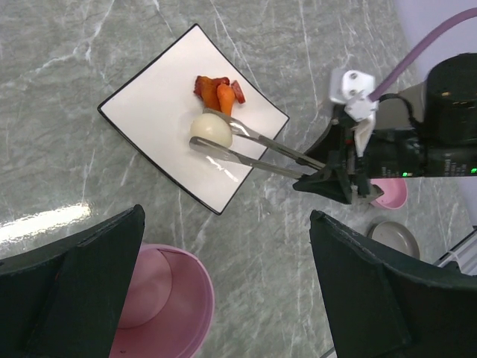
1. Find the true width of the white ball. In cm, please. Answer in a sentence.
The width of the white ball is 3.4 cm.
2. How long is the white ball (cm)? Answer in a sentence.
End to end, the white ball spans about 5.5 cm.
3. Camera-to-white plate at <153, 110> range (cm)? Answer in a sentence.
From where the picture was taken, the white plate at <153, 110> is about 40.8 cm away.
